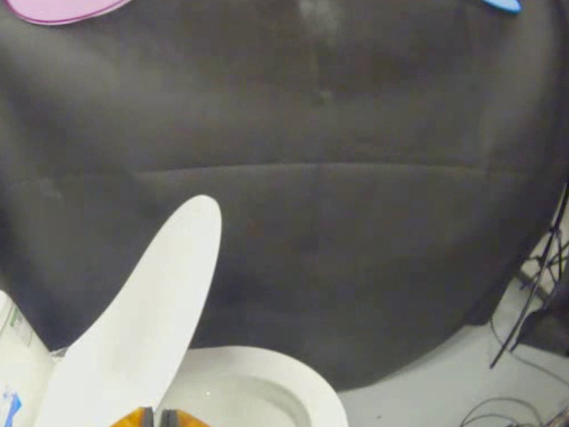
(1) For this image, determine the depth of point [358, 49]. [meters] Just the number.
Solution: 0.549
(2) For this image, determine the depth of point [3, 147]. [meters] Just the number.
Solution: 0.499
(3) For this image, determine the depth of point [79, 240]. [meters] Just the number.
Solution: 0.602
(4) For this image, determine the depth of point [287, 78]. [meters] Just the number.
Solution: 0.555
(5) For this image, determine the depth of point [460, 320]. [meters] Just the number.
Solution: 0.887
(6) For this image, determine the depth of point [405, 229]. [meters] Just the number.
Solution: 0.719
